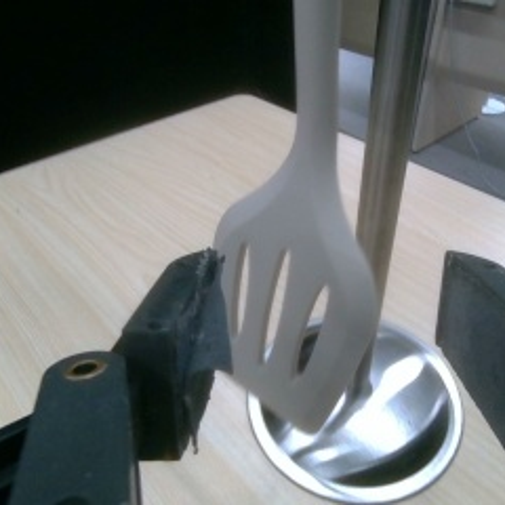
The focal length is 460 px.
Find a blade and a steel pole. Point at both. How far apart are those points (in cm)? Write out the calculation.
Blade: at (299, 306), depth: about 17.7 cm
Steel pole: at (390, 137), depth: about 18.9 cm
Gap across the image: about 7.8 cm
Depth gap = 18.9 - 17.7 = 1.2 cm
Distance = sqrt(gap across the image^2 + depth gap^2) = sqrt(7.8^2 + 1.2^2) = 7.9 cm
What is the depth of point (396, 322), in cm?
36.8
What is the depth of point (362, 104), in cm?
228.8
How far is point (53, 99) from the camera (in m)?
0.733
